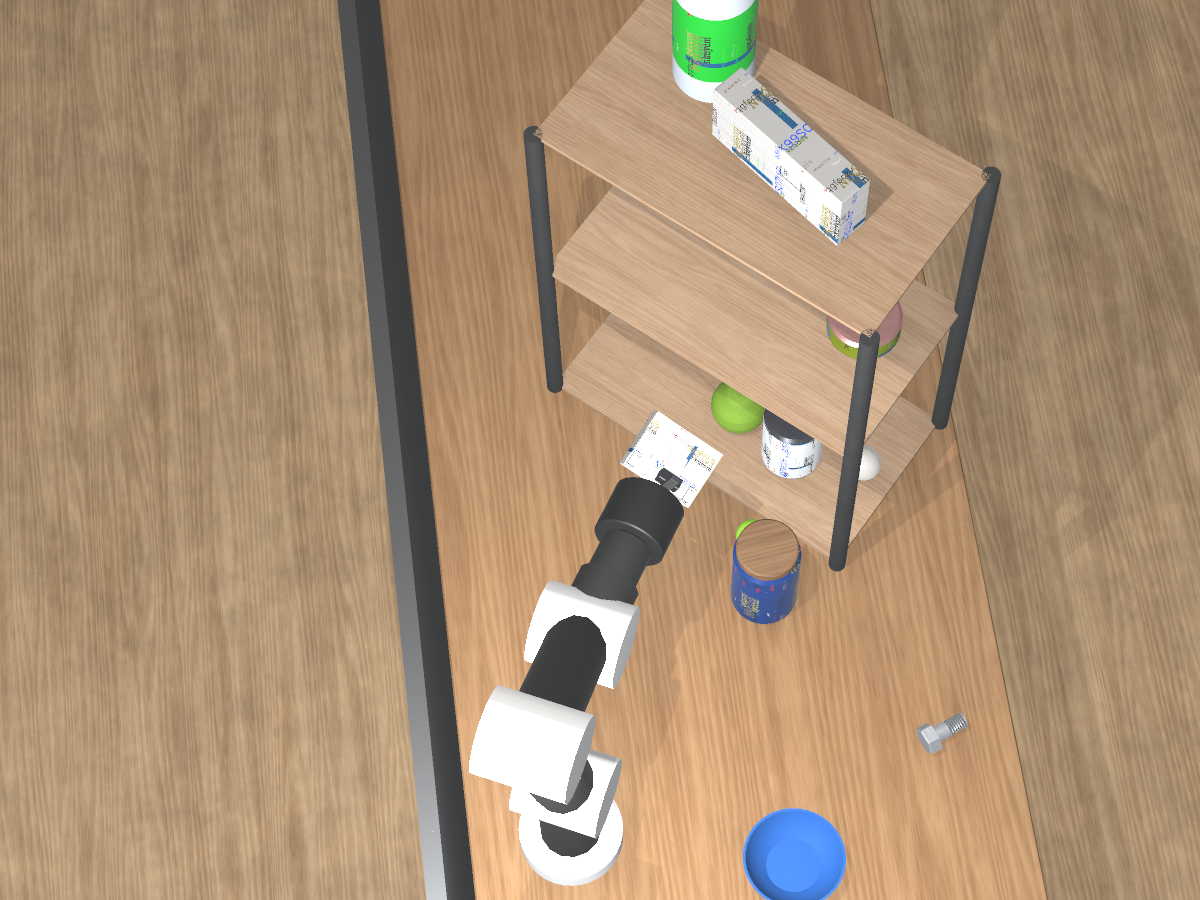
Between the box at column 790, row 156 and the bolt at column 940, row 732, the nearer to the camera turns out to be the box.
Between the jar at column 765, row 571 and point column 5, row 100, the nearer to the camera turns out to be the jar at column 765, row 571.
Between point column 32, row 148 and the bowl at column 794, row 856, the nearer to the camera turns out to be the bowl at column 794, row 856.
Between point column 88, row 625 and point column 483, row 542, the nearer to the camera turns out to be point column 483, row 542.
